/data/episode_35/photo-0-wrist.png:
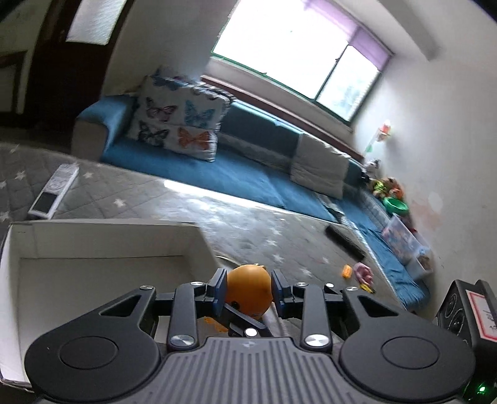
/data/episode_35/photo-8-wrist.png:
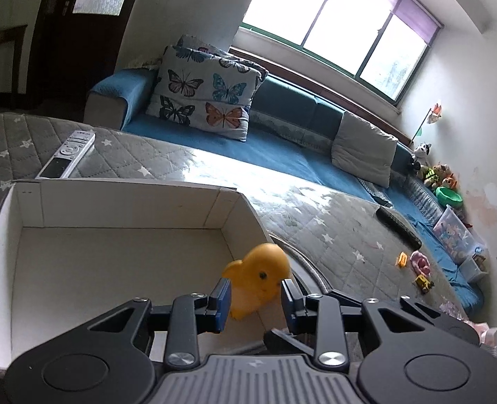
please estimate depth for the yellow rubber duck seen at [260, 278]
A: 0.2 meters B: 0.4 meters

A

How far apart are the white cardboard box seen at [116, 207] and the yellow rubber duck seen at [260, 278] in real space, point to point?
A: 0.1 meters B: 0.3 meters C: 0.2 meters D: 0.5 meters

C

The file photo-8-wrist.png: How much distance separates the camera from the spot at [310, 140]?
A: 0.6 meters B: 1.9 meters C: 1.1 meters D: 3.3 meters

B

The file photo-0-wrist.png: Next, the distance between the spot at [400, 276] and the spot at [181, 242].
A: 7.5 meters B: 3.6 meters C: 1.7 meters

C

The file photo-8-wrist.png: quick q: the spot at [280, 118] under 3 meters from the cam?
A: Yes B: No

A

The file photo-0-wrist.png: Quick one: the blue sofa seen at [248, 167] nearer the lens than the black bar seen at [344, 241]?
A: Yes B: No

B

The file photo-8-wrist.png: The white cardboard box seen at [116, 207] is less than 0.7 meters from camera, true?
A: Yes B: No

A

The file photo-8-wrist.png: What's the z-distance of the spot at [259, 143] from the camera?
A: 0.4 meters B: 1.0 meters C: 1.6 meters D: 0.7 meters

C

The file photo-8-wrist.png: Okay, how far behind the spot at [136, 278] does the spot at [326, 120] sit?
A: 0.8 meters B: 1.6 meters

B

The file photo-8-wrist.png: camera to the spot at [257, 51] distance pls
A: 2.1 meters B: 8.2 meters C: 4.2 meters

A

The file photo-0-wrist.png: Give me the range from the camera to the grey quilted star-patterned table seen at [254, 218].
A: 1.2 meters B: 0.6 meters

B

